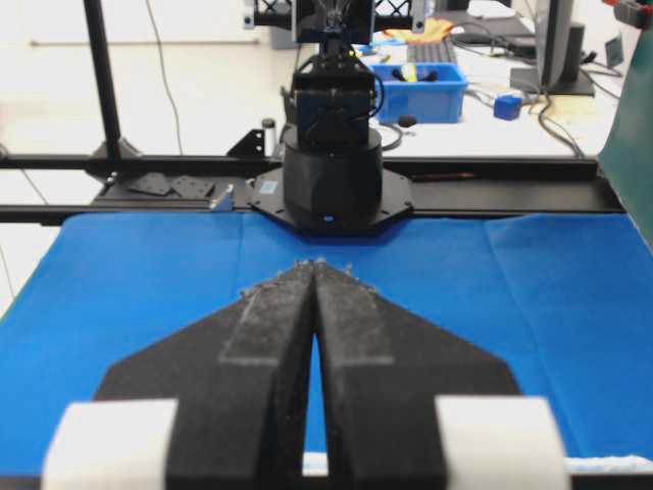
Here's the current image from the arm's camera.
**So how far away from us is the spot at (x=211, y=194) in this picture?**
0.865m

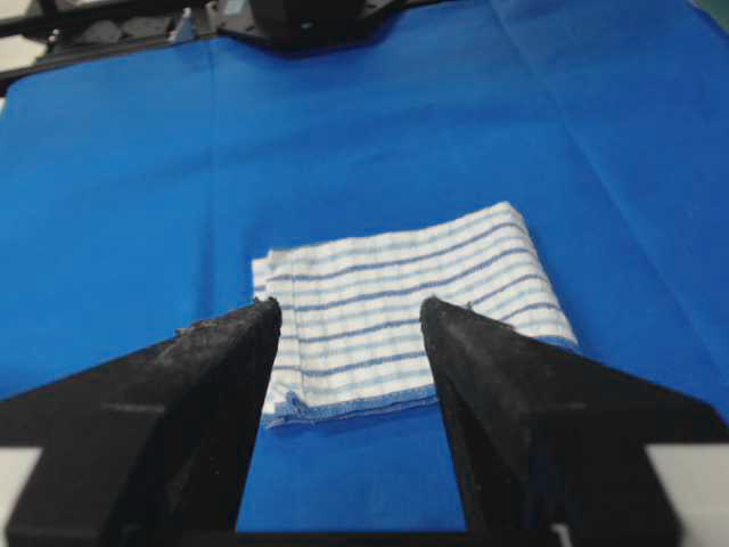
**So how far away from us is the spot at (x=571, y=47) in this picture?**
0.658m

